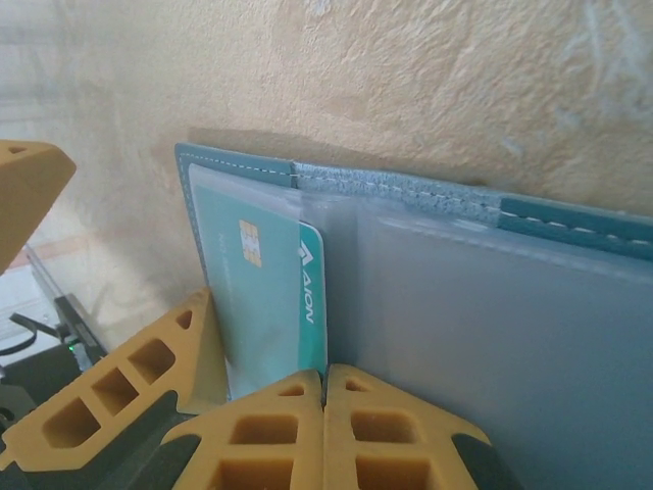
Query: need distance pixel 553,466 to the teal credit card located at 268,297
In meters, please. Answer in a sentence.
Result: That's roughly 0.069 m.
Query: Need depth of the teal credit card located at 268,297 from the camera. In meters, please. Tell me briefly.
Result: Close to 0.105 m.
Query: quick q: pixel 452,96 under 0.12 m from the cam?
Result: Yes
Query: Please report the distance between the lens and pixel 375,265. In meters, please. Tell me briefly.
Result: Close to 0.080 m.
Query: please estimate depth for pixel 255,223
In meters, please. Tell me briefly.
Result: 0.099 m from the camera.
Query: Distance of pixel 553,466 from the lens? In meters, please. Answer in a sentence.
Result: The depth is 0.067 m.
